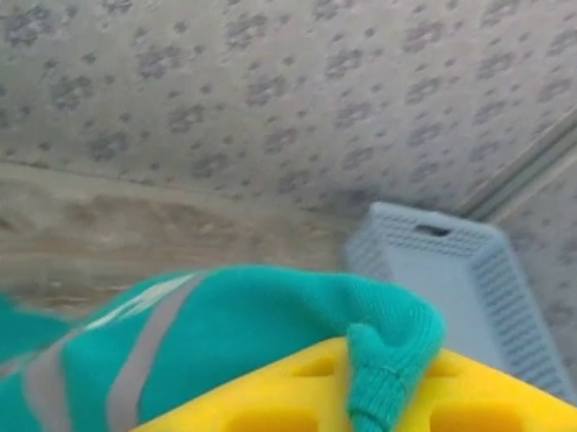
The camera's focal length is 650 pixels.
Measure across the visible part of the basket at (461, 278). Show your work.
True span: about 30.8 cm
Edges: (370, 209), (561, 354)
Apparent span = sqrt((561 - 370)^2 + (354 - 209)^2) = 240 px
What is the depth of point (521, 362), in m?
0.851
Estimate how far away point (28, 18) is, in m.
0.530
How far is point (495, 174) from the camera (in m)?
0.938
